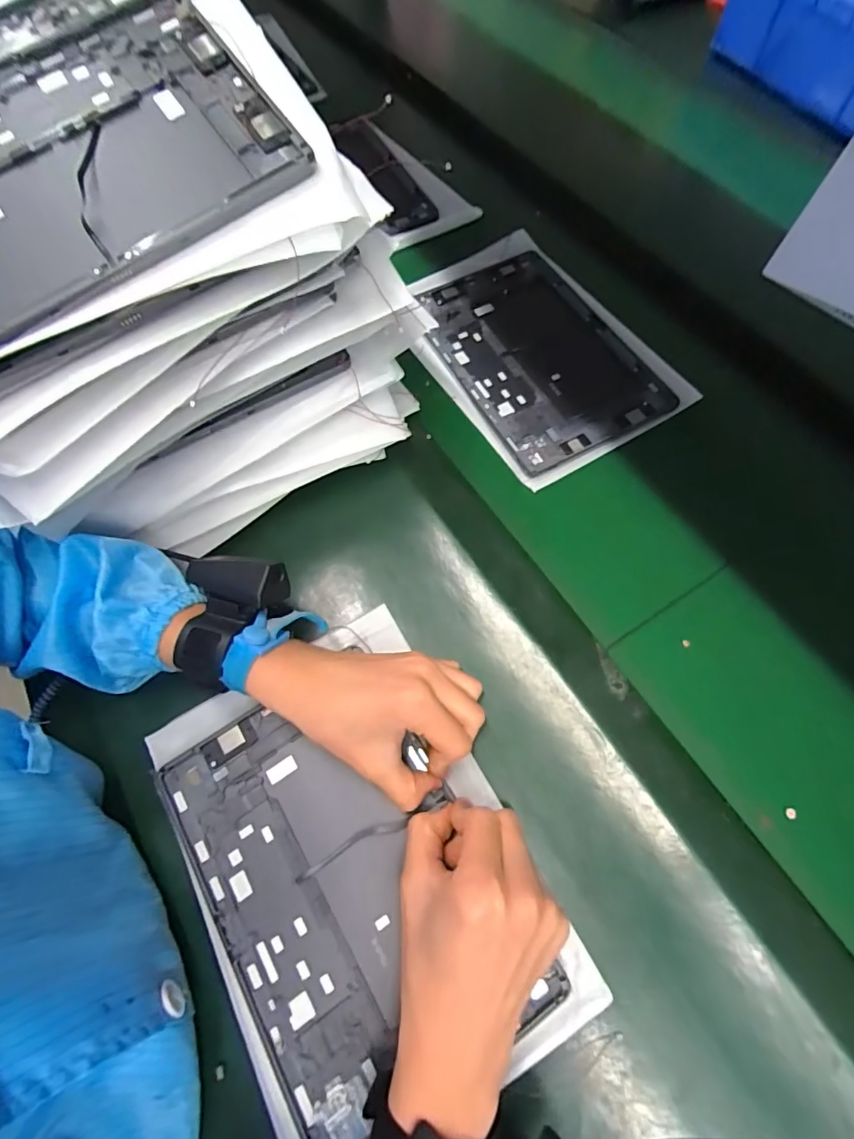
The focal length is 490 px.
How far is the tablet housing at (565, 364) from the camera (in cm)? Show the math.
Opposite edges: (484, 268), (610, 443)
Real size ≈ 21.6 cm
Size in the image = sqrt((610 - 484)^2 + (443 - 268)^2) = 216 px
Distance from the camera = focal length * real size / size in the image = 490 * 21.6 / 216 = 49.0 cm
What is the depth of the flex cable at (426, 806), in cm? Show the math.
Opposite edges: (296, 879), (452, 790)
Real size ≈ 12.1 cm
Size in the image = sqrt((452 - 296)^2 + (879 - 790)^2) = 180 px
Distance from the camera = focal length * real size / size in the image = 490 * 12.1 / 180 = 32.9 cm
